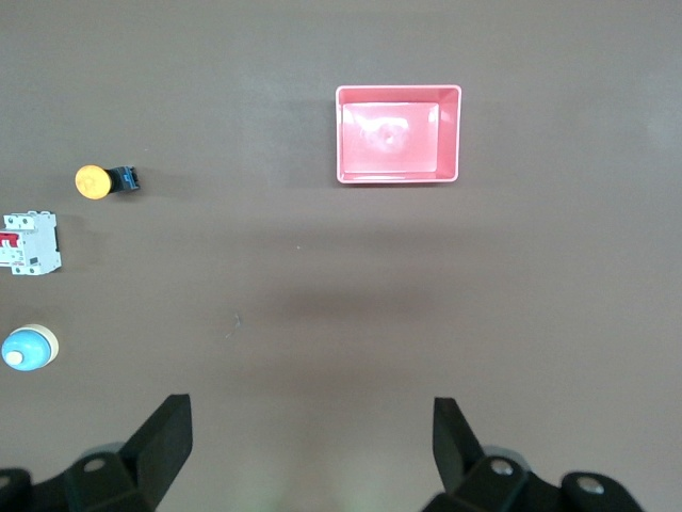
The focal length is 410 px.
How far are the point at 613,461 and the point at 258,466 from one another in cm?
57.5

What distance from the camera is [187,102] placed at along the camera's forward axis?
0.529 metres

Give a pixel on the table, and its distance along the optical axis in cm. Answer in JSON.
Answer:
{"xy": [312, 437], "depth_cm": 64.0}

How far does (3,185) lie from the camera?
0.544 metres

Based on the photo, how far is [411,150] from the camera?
0.549 m

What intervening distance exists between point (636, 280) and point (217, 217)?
610 mm

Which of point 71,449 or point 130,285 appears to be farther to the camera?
point 71,449

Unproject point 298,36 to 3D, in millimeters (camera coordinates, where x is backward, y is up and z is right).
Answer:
(-516, 278, -56)

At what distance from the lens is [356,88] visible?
18.47 inches

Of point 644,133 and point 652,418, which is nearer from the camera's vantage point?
point 644,133

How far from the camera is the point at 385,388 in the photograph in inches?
24.62

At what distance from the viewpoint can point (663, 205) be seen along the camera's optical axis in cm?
57.7

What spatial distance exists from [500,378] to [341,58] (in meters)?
0.511

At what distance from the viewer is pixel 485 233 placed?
579mm

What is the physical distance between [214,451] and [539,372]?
20.39 inches

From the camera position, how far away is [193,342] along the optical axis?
23.66 inches

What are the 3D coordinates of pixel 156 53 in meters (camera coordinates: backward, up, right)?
(-0.515, 0.257, -0.237)

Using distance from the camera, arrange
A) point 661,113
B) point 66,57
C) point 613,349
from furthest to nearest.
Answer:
point 613,349 → point 661,113 → point 66,57
